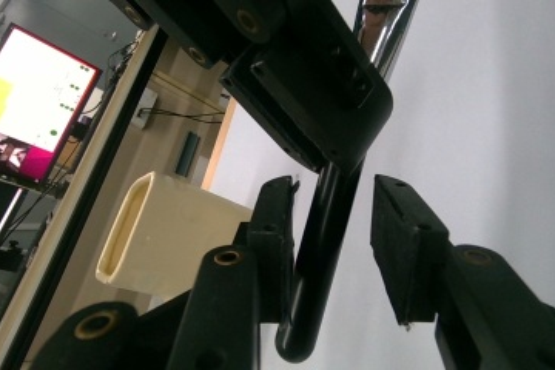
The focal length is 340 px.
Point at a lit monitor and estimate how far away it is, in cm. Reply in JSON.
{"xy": [26, 100], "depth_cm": 144.3}
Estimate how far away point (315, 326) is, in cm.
9.6
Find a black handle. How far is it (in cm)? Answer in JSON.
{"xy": [319, 262], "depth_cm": 9.6}
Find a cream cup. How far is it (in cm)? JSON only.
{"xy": [165, 232], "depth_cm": 22.6}
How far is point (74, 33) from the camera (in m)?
2.630
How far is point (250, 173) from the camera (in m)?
0.375
